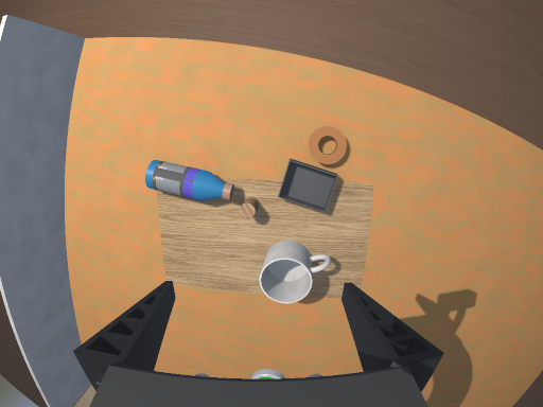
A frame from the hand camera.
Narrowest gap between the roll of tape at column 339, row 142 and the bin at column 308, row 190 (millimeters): 10
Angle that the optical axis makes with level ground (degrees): 75
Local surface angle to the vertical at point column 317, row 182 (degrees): 90
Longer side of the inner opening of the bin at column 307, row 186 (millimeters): 83
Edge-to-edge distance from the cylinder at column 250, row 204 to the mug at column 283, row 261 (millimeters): 72
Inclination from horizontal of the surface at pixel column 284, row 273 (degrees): 1
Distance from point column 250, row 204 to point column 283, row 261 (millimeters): 139
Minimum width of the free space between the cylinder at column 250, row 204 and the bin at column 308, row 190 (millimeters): 40
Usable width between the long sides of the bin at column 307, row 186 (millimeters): 63
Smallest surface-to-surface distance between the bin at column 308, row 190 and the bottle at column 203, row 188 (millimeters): 79
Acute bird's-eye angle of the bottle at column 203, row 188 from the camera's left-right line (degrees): 12
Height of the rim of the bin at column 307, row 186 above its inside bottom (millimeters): 25
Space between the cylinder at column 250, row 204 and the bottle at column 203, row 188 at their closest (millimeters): 22
